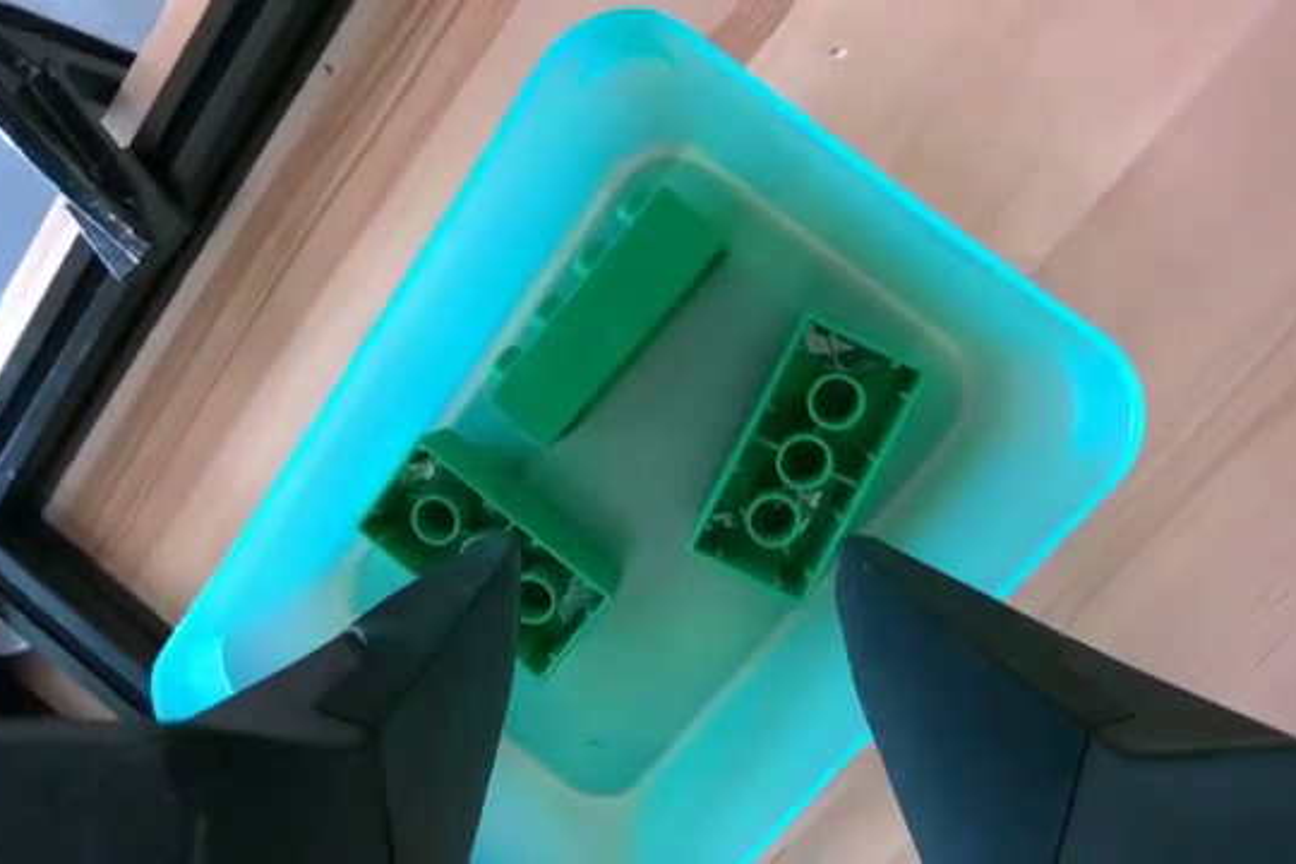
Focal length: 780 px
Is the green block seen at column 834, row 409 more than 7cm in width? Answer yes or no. no
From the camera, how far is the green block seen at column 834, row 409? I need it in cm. around 19.0cm
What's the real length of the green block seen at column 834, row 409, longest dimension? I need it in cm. around 6.5cm
